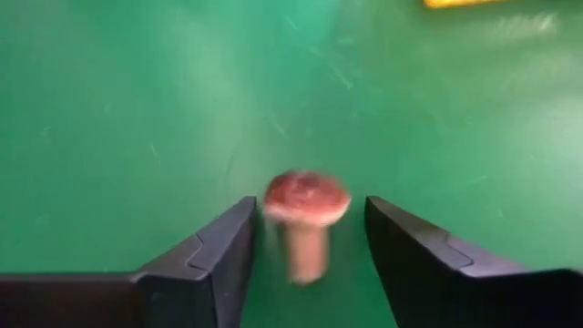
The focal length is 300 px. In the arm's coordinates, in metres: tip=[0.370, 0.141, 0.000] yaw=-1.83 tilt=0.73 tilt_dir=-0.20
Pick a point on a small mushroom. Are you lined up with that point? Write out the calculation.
Small mushroom: at (305, 219)
Going straight down, the gripper lands at: (318, 214)
Gap right in the picture ≈ -0.004 m
Gap up in the picture ≈ -0.003 m
Picture right, in the arm's axes = (cos(yaw), sin(yaw)) = (cos(-1.83), sin(-1.83)) = (-0.256, -0.967)
Picture up, in the arm's axes = (-sin(yaw), cos(yaw)) = (0.967, -0.256)
Move = gap right * picture right + gap up * picture up = -0.004 * (-0.256, -0.967) + (-0.003) * (0.967, -0.256) = (-0.002, 0.005) m
Target = tip + move = (0.370, 0.141) + (-0.002, 0.005) = (0.368, 0.146) m
Length of the move = sqrt((-0.002)^2 + 0.005^2) = 0.005 m
Lined up (within 0.02 m)? 0.005 < 0.02, so yes
